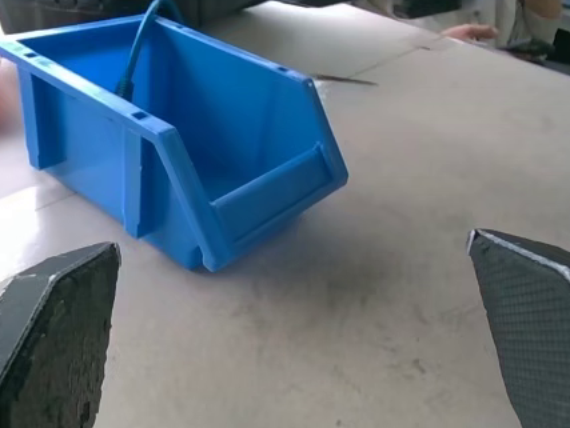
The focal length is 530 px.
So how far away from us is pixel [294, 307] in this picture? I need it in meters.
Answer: The camera sees pixel [294, 307] at a depth of 0.242 m.
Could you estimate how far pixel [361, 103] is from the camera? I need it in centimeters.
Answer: The distance between the lens and pixel [361, 103] is 46.0 cm.
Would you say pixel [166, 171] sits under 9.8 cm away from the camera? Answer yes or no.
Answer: no
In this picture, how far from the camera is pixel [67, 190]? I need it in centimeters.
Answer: Seen from the camera, pixel [67, 190] lies at a depth of 30.4 cm.
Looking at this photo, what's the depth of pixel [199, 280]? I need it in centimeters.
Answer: Pixel [199, 280] is at a depth of 24.7 cm.
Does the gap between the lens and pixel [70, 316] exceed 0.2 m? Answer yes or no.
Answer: no
